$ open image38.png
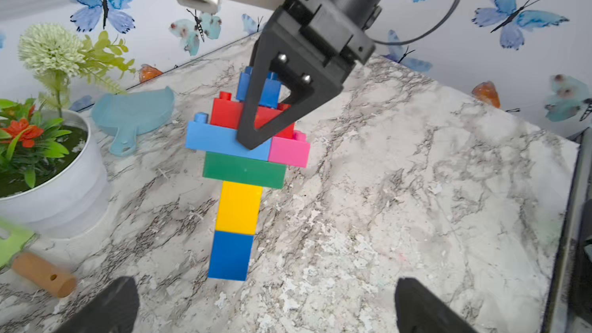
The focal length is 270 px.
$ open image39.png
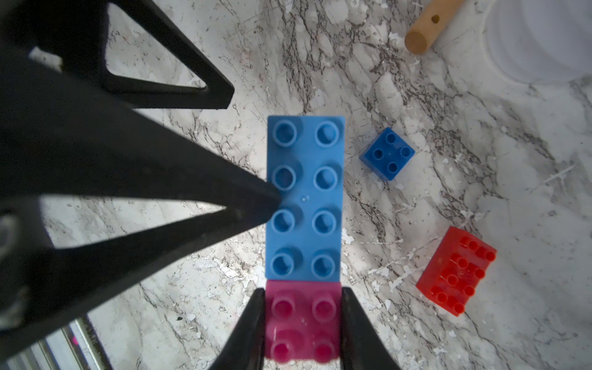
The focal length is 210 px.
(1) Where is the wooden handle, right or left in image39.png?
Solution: Right.
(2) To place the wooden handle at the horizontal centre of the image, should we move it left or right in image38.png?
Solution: Right.
